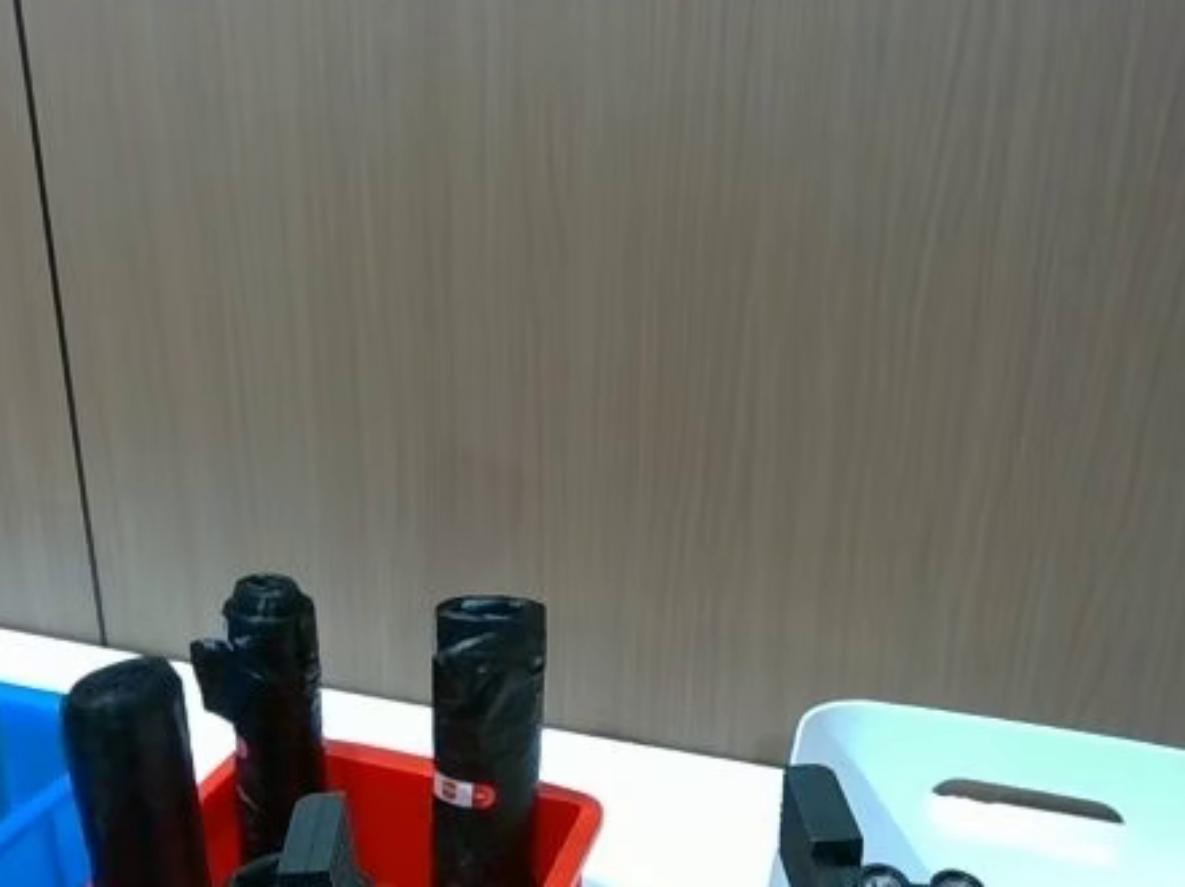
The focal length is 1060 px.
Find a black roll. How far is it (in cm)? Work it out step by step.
Position in the image: (121, 719)
Opposite edges: (93, 878), (205, 866)
Apparent size = sqrt((205 - 93)^2 + (878 - 866)^2) = 113 px
True size ≈ 3.8 cm
Distance = focal length * true size / apparent size = 1060 * 3.8 / 113 = 35.6 cm
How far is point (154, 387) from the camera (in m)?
0.671
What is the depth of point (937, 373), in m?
0.529
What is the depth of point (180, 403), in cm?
66.9
